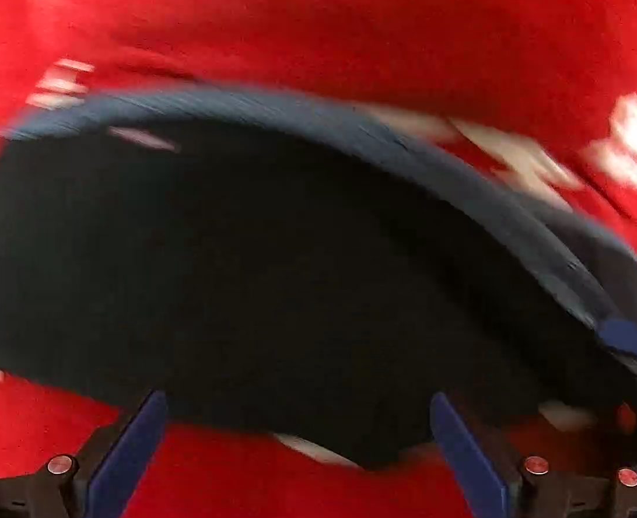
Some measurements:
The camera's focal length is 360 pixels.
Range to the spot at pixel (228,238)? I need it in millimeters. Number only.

207

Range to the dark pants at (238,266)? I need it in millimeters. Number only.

201

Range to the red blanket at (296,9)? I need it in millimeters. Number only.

209

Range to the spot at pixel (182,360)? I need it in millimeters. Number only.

173

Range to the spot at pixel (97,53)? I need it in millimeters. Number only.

228

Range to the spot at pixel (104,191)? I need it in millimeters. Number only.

201

